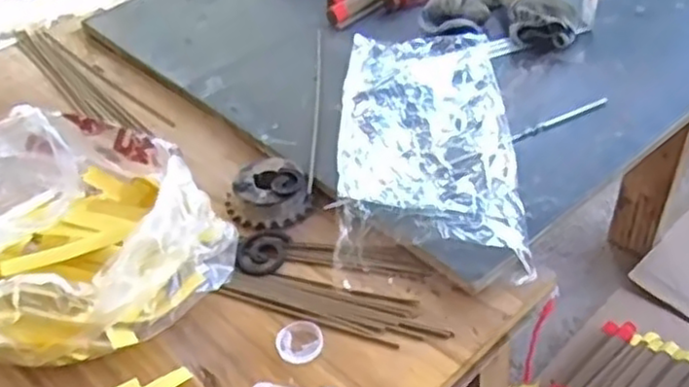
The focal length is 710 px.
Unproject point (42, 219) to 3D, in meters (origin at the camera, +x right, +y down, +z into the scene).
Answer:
(-0.269, 0.026, 0.669)

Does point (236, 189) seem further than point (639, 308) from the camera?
No

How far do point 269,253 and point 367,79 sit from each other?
0.244m

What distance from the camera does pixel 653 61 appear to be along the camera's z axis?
2.735ft

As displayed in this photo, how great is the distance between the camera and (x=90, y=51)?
0.945 m

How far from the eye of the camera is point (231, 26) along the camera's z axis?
94.9cm

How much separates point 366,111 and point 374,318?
0.238 metres

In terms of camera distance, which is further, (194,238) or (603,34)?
(603,34)

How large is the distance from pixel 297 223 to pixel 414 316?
0.158 m

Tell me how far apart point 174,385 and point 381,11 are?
57.2 cm

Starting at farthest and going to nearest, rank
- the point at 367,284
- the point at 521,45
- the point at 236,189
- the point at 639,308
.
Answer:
the point at 639,308 > the point at 521,45 > the point at 236,189 > the point at 367,284

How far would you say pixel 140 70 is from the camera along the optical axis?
898mm

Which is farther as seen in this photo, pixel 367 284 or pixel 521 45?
pixel 521 45

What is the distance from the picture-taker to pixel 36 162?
2.243ft

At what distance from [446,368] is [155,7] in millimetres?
682

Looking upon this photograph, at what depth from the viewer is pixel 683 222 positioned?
3.631 feet

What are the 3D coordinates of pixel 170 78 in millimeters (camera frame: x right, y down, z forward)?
(-196, -129, 861)

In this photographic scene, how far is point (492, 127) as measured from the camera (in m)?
0.715

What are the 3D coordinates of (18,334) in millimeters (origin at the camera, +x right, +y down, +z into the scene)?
(-242, 107, 546)

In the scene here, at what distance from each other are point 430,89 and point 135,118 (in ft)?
1.082

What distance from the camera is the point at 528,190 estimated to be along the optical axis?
0.658 metres

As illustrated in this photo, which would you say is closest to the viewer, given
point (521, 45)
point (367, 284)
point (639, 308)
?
point (367, 284)

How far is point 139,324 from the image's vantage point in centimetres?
58.5
